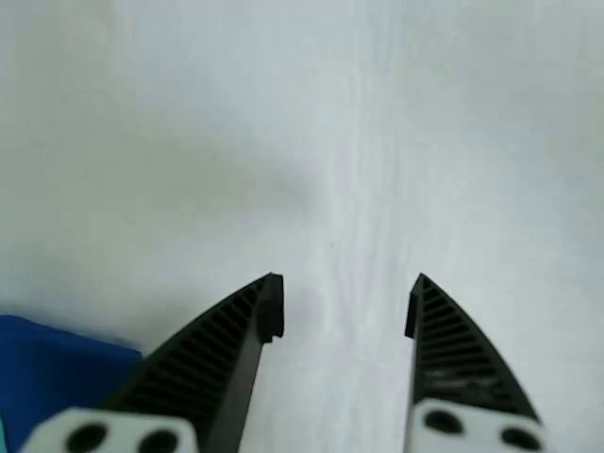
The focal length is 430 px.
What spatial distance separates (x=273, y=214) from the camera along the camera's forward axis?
0.586ft

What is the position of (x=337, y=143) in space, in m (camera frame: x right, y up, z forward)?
(0.014, 0.033, 0.170)

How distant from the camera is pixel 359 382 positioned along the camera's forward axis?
188mm

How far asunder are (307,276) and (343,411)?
0.064 m

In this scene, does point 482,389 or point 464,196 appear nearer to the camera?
point 482,389

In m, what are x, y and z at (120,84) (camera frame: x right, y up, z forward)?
(-0.075, 0.059, 0.176)

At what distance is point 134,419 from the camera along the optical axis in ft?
0.240

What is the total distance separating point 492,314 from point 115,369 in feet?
0.531

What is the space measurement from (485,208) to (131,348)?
0.166 m

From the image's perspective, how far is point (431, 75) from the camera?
0.531ft

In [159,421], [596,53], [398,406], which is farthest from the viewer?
[398,406]

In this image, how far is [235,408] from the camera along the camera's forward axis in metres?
0.093

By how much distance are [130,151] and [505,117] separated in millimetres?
151

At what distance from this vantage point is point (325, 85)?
167 mm

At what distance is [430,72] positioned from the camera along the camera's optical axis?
16.2 cm

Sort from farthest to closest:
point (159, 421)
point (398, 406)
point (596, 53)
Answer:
point (398, 406) > point (596, 53) > point (159, 421)

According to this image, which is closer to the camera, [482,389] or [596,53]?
[482,389]

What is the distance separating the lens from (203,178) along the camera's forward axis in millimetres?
179

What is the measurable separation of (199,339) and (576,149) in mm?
152

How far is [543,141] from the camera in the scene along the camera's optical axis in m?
0.162

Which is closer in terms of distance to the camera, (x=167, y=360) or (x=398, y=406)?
(x=167, y=360)

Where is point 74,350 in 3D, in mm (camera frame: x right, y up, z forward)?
(-100, -54, 189)

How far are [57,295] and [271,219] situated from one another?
0.351ft
